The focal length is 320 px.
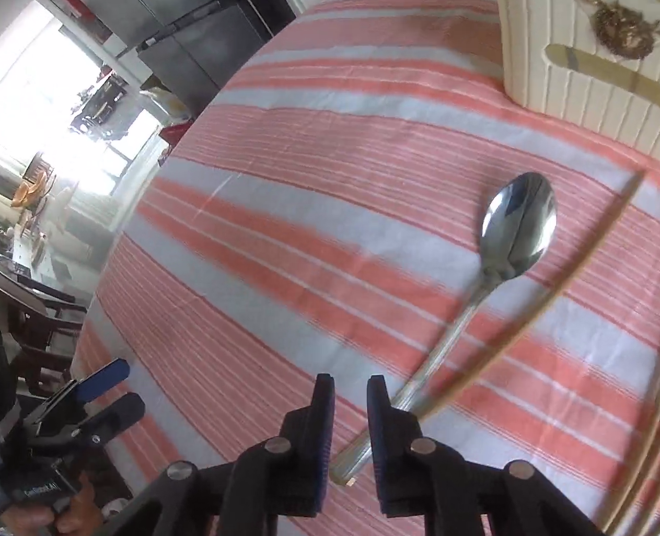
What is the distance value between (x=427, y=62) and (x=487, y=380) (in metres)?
0.268

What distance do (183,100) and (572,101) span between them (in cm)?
167.1

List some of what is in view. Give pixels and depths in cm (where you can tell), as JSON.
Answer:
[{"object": "striped worktop", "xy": [302, 198], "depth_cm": 23.2}, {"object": "spoon", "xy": [516, 230], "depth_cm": 14.8}, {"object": "cream holder", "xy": [605, 52]}]

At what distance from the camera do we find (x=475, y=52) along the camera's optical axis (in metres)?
0.228

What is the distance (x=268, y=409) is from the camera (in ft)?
0.591

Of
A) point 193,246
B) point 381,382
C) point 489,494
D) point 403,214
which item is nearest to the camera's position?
point 489,494

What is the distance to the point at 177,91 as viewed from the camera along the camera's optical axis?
126.2 centimetres

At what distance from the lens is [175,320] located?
0.239 metres

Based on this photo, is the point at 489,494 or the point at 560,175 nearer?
the point at 489,494

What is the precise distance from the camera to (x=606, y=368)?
114 millimetres

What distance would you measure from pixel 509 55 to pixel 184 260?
30.7 centimetres

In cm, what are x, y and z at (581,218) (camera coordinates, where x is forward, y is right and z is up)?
(14.7, 14.9, 3.4)

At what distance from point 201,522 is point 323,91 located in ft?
1.059

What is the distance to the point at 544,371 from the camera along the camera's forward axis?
129 mm

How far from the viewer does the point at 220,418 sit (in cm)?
19.0

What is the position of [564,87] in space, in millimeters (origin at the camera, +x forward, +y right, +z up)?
(149, 154, 129)

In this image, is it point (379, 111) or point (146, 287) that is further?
point (146, 287)

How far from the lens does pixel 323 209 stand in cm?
22.0
